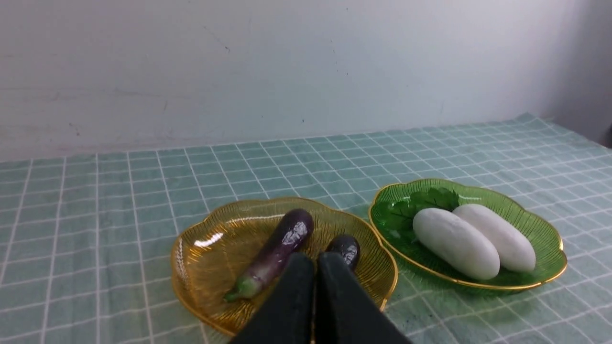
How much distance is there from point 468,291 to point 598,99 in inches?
38.97

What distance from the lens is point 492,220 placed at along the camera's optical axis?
57.0cm

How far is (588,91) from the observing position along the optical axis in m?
1.178

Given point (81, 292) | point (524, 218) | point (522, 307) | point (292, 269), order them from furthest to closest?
point (524, 218) → point (522, 307) → point (81, 292) → point (292, 269)

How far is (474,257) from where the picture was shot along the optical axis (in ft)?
1.694

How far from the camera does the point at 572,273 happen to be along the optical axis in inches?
23.38

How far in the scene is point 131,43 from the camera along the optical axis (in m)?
0.679

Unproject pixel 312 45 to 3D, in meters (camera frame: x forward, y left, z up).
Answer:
(0.796, -0.009, 0.243)

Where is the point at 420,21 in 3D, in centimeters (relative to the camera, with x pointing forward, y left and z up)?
(85.4, -22.3, 30.7)

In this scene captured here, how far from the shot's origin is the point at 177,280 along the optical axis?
0.444 m

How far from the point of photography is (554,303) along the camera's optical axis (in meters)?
0.532

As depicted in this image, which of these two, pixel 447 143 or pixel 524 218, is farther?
pixel 447 143

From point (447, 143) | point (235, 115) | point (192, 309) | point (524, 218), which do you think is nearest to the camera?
point (192, 309)

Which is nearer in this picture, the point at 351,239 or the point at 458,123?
the point at 351,239

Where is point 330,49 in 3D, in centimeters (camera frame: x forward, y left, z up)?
(81.4, -4.3, 24.2)

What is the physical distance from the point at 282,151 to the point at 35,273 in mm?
470

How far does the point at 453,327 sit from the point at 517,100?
797mm

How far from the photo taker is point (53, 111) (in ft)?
2.254

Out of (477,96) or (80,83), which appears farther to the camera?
(477,96)

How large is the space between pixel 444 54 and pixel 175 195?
0.630m

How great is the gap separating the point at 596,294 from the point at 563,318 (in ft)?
0.293

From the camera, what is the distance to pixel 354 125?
36.74 inches

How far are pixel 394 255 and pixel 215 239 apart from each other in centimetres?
22.7
